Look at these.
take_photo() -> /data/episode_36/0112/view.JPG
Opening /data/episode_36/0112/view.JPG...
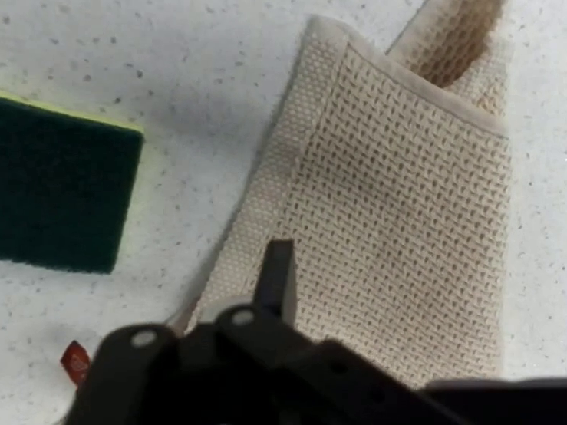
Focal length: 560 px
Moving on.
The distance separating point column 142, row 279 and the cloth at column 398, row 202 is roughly 13 centimeters.
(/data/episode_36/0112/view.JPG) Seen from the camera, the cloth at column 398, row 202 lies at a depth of 26 centimeters.
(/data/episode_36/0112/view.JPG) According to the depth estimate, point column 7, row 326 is 29 centimeters from the camera.
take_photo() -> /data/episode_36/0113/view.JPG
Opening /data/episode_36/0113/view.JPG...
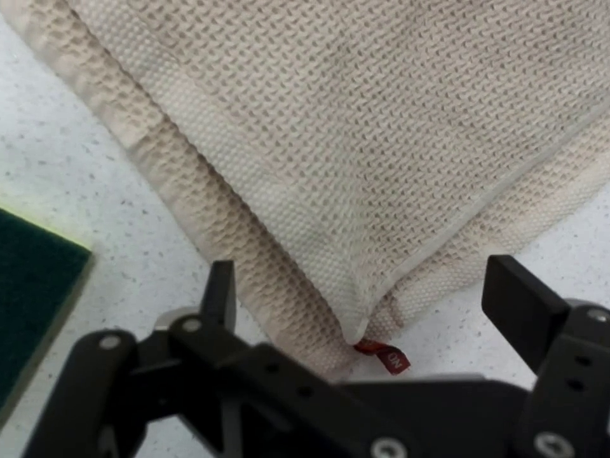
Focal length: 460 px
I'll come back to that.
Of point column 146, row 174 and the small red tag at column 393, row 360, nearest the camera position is point column 146, row 174.
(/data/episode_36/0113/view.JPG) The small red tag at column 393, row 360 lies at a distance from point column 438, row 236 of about 7 centimeters.
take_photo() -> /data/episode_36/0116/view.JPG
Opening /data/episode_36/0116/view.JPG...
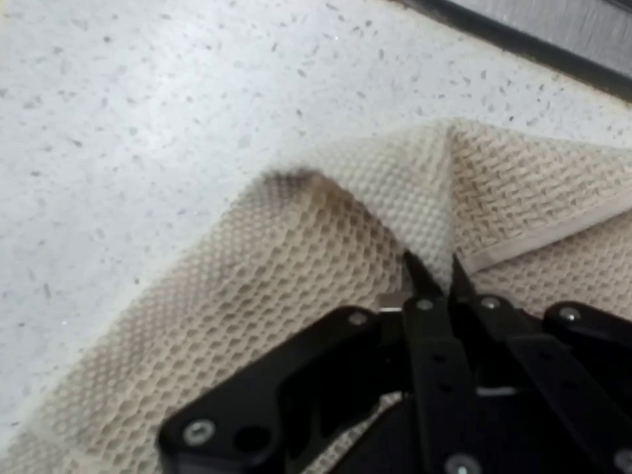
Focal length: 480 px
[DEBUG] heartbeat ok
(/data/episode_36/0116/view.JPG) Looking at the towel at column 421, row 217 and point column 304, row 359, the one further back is the towel at column 421, row 217.
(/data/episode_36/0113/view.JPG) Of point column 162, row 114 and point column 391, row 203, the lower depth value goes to point column 162, row 114.
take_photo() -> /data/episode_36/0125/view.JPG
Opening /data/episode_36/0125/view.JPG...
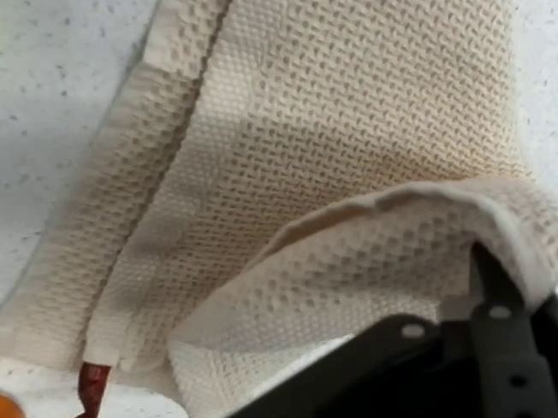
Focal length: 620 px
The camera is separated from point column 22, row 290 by 28 centimeters.
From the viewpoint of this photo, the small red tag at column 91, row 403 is 30 centimeters away.
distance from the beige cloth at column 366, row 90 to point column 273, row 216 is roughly 7 centimeters
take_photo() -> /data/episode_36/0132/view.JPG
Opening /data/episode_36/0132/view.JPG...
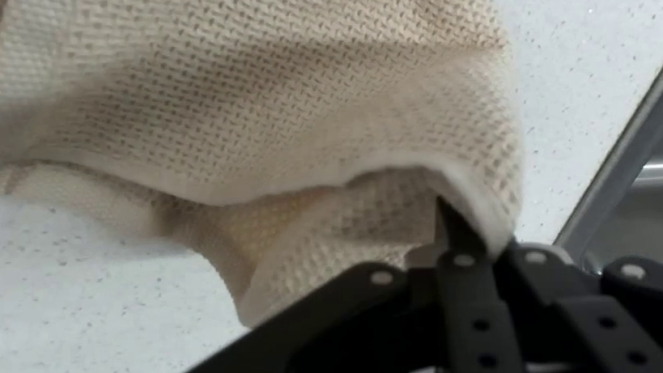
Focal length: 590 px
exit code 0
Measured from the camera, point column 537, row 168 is 37 centimeters away.
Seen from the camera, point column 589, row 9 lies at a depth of 29 centimeters.
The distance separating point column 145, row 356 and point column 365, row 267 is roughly 27 centimeters.
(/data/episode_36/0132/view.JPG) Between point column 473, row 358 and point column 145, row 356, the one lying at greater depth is point column 145, row 356.
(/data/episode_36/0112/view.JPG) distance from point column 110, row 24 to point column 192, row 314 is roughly 14 centimeters
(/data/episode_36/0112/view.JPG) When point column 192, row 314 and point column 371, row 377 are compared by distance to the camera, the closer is point column 371, row 377.
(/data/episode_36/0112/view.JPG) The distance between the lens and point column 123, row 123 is 25 centimeters.
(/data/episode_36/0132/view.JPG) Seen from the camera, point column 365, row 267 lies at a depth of 13 centimeters.
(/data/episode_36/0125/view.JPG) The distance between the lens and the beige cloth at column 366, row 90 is 25 centimeters.
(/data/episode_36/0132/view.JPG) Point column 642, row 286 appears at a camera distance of 11 centimeters.
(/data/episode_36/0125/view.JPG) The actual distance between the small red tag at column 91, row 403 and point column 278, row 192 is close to 13 centimeters.
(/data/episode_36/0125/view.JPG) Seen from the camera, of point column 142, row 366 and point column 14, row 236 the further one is point column 142, row 366.
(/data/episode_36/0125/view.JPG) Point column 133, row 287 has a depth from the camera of 28 centimeters.
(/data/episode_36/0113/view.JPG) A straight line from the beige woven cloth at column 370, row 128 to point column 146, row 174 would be 10 centimeters long.
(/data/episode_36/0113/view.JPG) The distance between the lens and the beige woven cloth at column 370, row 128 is 21 centimeters.
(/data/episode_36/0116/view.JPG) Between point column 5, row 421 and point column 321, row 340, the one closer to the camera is point column 321, row 340.
